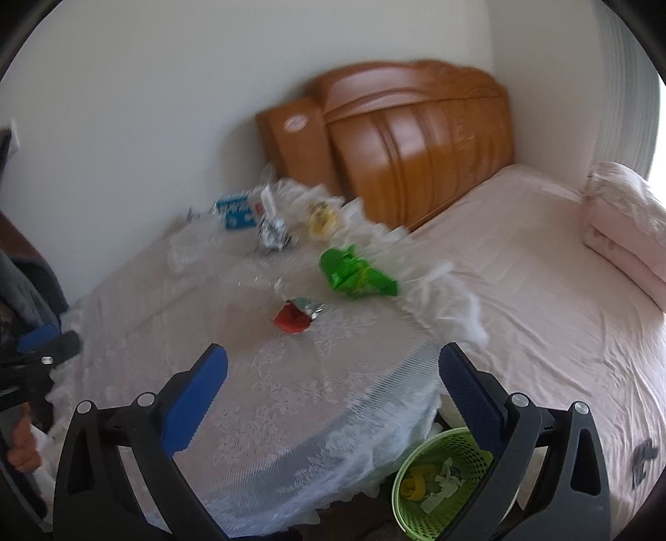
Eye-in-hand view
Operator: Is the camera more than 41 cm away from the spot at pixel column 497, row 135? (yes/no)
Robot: Yes.
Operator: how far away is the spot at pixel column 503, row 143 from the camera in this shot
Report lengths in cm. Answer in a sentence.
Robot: From where the picture was taken, the spot at pixel column 503, row 143 is about 103.5 cm away.
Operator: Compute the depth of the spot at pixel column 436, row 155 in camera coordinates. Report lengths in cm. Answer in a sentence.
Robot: The range from the camera to the spot at pixel column 436, row 155 is 76.4 cm.
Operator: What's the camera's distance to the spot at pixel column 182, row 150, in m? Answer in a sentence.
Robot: Looking through the camera, the spot at pixel column 182, row 150 is about 0.486 m away.
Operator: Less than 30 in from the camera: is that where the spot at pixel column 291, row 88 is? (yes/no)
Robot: Yes.
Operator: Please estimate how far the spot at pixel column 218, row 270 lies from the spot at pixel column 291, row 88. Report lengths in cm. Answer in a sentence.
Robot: The distance of the spot at pixel column 218, row 270 from the spot at pixel column 291, row 88 is about 51.4 cm.
